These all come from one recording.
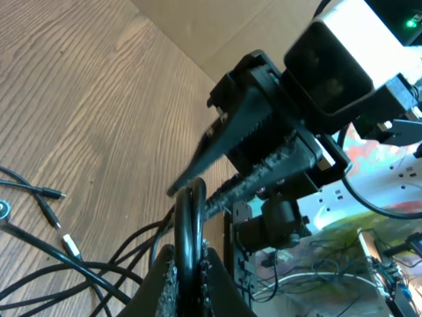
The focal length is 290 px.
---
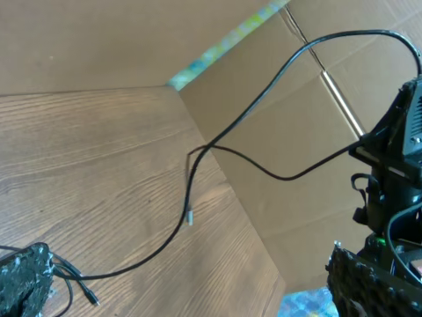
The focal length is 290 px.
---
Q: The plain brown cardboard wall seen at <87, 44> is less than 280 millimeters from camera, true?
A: No.
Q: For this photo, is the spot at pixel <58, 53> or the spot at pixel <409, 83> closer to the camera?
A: The spot at pixel <409, 83>.
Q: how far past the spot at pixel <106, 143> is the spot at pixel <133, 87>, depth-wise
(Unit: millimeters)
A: ~172 millimeters.
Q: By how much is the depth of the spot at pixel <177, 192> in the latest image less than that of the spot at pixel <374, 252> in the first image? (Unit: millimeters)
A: 702 millimeters.
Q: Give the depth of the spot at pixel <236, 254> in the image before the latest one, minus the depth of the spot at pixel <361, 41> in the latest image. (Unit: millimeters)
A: -209 millimeters.
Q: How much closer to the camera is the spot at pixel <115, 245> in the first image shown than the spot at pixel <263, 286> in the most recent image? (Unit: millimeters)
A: 494 millimeters.
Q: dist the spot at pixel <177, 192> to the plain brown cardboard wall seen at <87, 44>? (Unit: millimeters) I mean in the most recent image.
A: ~422 millimeters.
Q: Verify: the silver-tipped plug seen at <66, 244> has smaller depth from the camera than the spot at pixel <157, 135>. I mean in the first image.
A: Yes.
